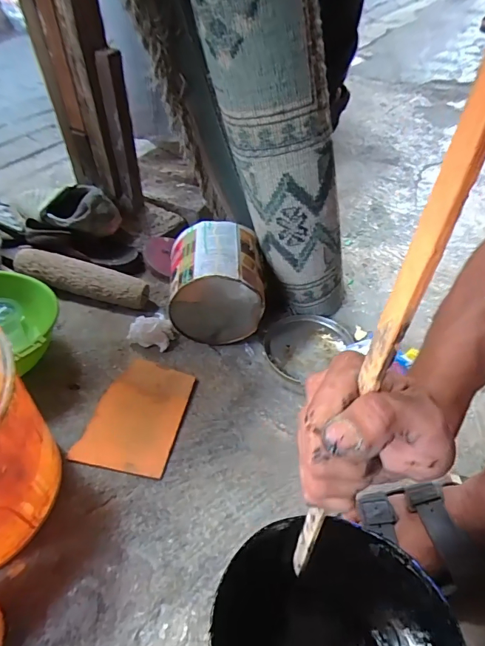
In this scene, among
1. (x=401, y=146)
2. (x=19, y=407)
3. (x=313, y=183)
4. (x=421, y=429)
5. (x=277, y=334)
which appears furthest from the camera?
(x=401, y=146)

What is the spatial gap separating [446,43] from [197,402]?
2.056 meters

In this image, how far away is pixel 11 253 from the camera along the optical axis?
77.5 cm

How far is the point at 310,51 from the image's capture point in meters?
0.485

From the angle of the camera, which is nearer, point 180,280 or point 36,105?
point 180,280

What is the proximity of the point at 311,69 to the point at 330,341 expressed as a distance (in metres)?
0.405

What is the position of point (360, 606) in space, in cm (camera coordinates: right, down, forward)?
(11.5, 27.6, 40.1)

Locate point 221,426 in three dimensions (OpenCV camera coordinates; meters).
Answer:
(-0.029, 0.142, 0.561)

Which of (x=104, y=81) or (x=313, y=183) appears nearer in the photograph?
(x=313, y=183)

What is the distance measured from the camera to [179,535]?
44.4 centimetres

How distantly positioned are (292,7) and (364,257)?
0.515 meters

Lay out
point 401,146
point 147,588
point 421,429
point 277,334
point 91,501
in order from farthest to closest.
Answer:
point 401,146, point 277,334, point 91,501, point 147,588, point 421,429

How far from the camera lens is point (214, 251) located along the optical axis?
62.9 cm

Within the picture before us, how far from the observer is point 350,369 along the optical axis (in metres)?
0.220

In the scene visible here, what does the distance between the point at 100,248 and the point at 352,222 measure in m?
0.561

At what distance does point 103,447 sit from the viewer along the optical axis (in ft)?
1.663

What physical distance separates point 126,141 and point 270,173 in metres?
0.328

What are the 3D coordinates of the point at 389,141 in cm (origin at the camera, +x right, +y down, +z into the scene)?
(44.6, -55.2, 125.2)

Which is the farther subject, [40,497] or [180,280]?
[180,280]

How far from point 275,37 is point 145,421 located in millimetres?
485

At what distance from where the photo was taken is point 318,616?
394mm

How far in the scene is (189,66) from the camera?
2.100 feet

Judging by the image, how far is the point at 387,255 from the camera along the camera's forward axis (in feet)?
2.865
